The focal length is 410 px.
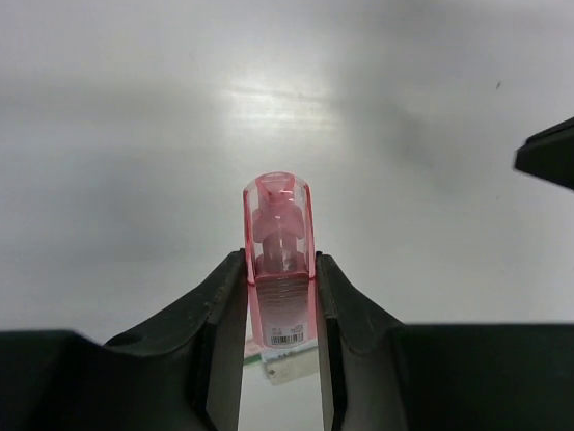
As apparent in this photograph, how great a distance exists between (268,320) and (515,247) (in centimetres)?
27.8

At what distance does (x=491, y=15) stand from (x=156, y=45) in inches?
9.39

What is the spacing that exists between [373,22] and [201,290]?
0.242 metres

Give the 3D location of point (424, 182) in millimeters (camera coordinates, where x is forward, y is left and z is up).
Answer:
(312, -107, 26)

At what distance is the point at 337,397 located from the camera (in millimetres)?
60

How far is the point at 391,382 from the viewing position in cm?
4.0

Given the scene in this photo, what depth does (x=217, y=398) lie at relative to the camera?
84 mm

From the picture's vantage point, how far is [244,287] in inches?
4.90

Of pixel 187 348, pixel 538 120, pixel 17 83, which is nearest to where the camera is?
pixel 187 348

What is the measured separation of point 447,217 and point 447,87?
3.97 inches

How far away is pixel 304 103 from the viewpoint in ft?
0.924

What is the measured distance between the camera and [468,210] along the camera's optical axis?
0.326m

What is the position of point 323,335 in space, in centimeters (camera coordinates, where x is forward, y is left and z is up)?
(9.3, -0.8, -2.7)

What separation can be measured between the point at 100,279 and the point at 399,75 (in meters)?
0.255

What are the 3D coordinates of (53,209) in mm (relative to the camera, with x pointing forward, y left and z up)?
(269, 152, 4)

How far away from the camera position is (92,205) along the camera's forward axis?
27.2cm

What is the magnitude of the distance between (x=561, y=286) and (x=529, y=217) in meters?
0.081

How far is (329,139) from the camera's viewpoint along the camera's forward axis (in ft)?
0.953

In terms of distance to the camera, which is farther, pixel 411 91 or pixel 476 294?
pixel 476 294

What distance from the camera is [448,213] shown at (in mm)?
323

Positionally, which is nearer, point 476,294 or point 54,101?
point 54,101

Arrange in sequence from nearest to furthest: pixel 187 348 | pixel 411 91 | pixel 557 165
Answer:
pixel 187 348
pixel 557 165
pixel 411 91
